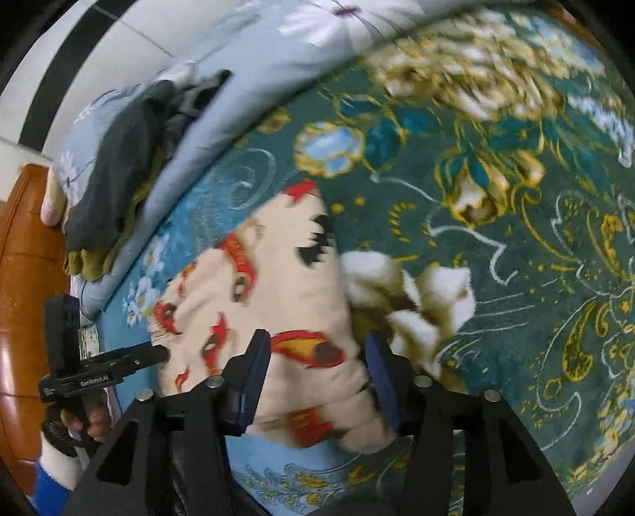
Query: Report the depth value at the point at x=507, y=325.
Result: 13 centimetres, roughly.
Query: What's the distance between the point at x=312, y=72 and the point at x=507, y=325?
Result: It comes to 34 centimetres.
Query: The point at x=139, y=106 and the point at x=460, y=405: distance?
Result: Just about 46 centimetres.
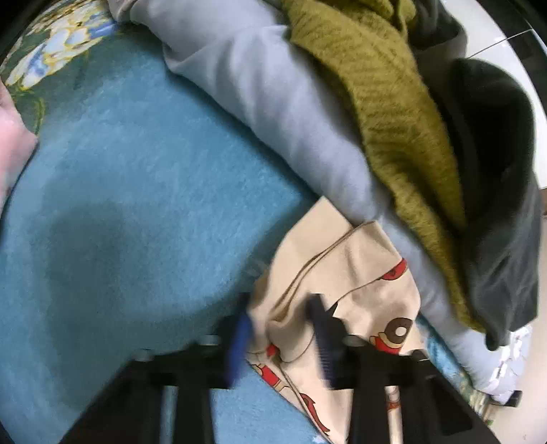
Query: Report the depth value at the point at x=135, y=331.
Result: 9 centimetres, roughly.
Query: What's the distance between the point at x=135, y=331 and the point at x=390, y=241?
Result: It comes to 15 centimetres.
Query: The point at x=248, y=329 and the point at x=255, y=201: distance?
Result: Just about 7 centimetres.
